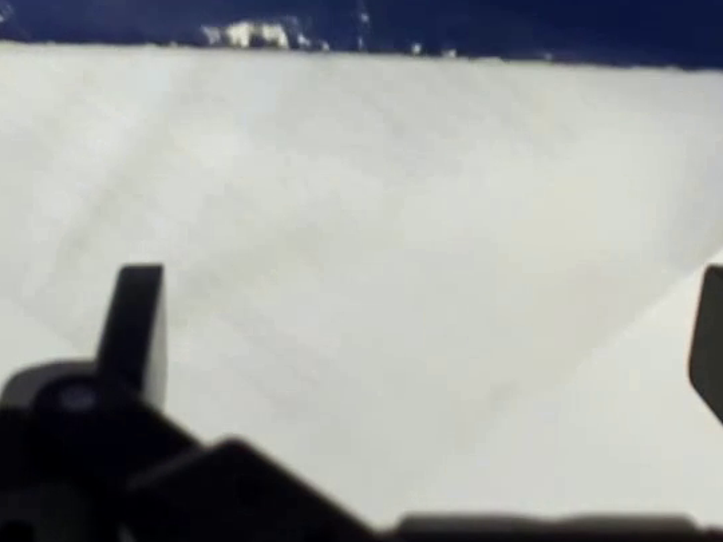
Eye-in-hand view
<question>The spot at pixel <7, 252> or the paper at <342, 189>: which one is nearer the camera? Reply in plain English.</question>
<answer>The nearer to the camera, of the spot at pixel <7, 252> and the paper at <342, 189>, is the paper at <342, 189>.</answer>
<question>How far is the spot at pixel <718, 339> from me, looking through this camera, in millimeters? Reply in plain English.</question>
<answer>The distance from the camera to the spot at pixel <718, 339> is 161 millimeters.</answer>
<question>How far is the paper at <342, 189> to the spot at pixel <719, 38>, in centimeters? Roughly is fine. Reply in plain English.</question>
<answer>The vector from the paper at <342, 189> to the spot at pixel <719, 38> has a length of 9 centimeters.</answer>
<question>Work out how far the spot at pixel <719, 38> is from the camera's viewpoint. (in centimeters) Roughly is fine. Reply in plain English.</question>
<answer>Looking through the camera, the spot at pixel <719, 38> is about 17 centimeters away.</answer>
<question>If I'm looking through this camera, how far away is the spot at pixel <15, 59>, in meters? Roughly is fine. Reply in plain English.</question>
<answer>The spot at pixel <15, 59> lies at roughly 0.22 meters from the camera.</answer>
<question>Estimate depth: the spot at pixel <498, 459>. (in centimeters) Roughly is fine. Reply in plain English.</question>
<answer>The spot at pixel <498, 459> sits 26 centimeters from the camera.</answer>
